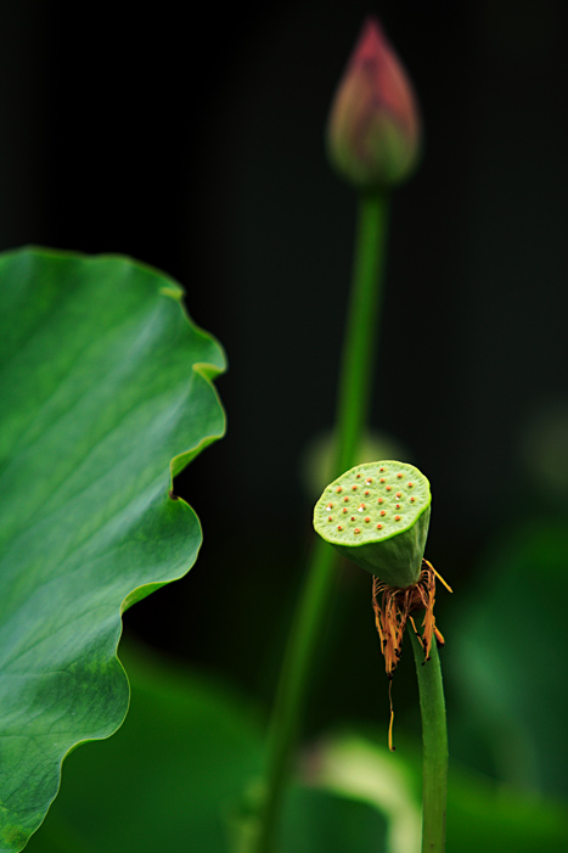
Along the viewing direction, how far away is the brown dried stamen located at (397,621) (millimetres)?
It's 949 mm away.
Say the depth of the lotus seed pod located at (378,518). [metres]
Around 0.92 m.
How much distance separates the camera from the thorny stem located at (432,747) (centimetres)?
Close to 92 cm.
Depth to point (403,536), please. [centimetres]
About 90 cm.
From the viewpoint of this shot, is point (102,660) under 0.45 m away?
No
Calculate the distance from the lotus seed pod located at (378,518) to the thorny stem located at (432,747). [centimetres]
Around 14 cm, point to point.
